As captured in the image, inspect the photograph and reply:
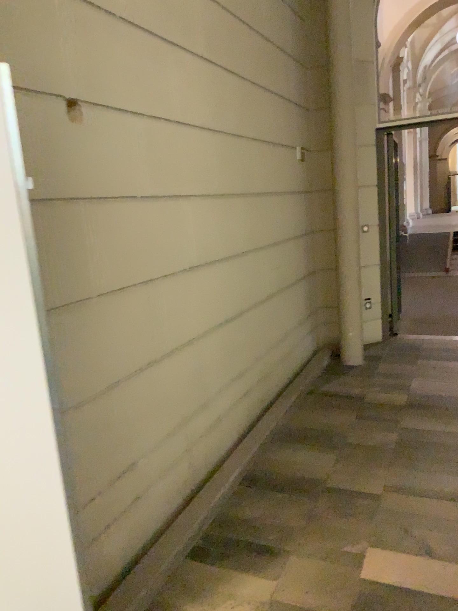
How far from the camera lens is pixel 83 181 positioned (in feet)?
6.67

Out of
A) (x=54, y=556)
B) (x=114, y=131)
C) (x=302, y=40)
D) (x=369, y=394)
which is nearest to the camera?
(x=54, y=556)

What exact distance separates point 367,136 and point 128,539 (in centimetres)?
362

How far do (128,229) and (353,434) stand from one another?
2.02m

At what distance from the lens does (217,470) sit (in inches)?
118

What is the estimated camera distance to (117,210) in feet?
7.34

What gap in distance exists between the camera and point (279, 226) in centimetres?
418

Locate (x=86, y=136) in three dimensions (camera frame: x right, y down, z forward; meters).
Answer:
(-0.57, -0.66, 2.04)

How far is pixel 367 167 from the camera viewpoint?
4395mm

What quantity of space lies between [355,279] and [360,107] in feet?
4.86

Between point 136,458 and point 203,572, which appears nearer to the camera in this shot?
point 203,572

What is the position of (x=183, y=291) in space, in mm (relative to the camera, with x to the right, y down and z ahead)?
(-244, -42, 2789)

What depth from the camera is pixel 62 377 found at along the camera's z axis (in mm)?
1911

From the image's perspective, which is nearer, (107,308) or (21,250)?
(21,250)

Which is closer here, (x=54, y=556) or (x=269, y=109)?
(x=54, y=556)

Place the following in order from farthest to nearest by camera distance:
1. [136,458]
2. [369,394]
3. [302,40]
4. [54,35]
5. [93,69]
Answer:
1. [302,40]
2. [369,394]
3. [136,458]
4. [93,69]
5. [54,35]

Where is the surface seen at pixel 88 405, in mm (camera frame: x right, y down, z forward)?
(-570, 436, 2068)

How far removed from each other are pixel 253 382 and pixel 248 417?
0.26 meters

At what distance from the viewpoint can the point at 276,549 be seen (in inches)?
90.5

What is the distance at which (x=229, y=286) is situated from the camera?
333 cm

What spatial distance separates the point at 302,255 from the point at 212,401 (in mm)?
2153

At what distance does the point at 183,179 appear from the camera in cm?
277

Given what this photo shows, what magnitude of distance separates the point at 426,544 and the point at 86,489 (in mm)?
1499
